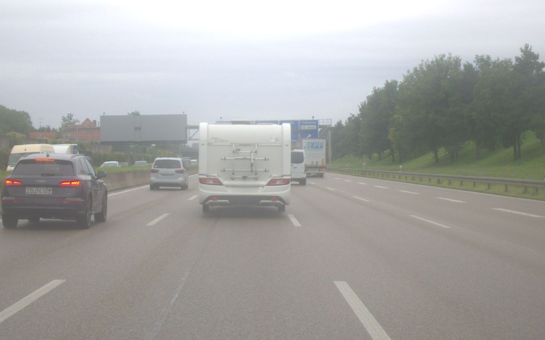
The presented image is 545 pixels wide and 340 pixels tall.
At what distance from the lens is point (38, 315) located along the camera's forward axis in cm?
1095

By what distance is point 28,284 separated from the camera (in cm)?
1360

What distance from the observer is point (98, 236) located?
22.3 meters

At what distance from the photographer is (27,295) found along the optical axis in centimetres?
1246

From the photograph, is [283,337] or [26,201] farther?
[26,201]

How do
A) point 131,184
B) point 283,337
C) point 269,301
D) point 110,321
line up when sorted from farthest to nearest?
point 131,184 > point 269,301 > point 110,321 > point 283,337

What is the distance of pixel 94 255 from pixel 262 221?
35.2 ft

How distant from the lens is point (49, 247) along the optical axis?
1906 cm

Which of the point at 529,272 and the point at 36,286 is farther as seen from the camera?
the point at 529,272

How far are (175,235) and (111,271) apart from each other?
727 cm

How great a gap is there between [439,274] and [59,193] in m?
9.33

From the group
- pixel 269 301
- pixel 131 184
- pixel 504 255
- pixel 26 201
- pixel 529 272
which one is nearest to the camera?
pixel 269 301

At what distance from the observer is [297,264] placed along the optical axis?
16723 mm

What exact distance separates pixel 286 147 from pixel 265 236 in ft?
20.2

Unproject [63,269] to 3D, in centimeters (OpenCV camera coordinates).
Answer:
(-293, 138, 1573)

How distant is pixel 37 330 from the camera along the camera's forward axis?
9.96 meters

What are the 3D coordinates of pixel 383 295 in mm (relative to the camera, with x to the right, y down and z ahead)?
(1266, 1433, 12870)

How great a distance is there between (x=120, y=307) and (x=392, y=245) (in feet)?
31.6

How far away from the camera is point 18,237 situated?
71.1 feet

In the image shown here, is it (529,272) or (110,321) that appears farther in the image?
(529,272)

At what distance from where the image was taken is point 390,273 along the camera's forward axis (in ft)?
51.1

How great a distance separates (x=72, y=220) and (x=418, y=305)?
37.8ft

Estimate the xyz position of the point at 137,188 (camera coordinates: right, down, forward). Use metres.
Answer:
(-6.78, 0.93, 56.32)
